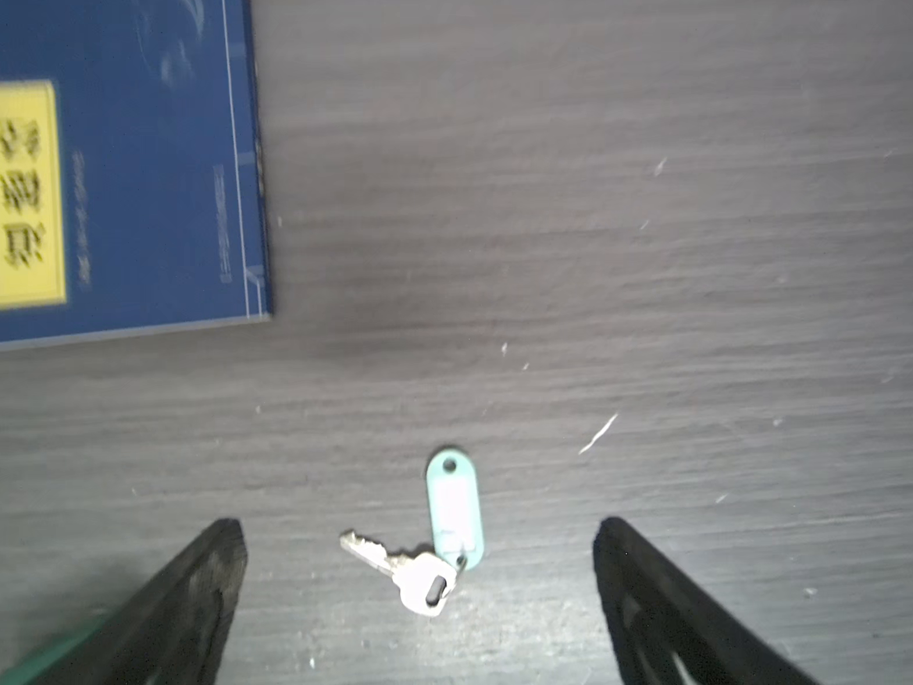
Q: Tell me how the hand must move, in its own frame, to be at the silver key near [425, 577]. [inches] Digits only. Use signs: + is right and down and forward.
A: [+0.3, +3.4, +1.8]
Q: How far should the end effector advance along its axis to be level with the tag near [452, 477] (inches)? Digits only.
A: 2.6
Q: how much to nudge the hand left or right for the tag near [452, 477]
[inches] Digits only. Positive means right.
A: +0.8
